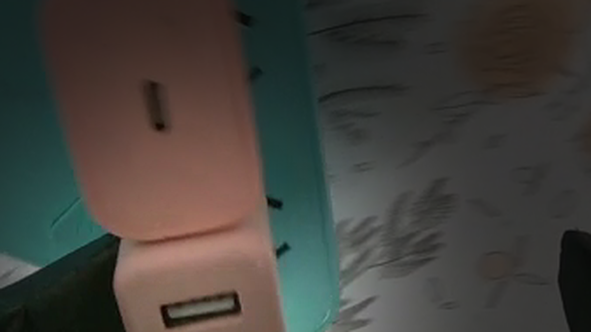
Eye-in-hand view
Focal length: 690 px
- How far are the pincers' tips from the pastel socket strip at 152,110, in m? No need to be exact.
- 0.07 m
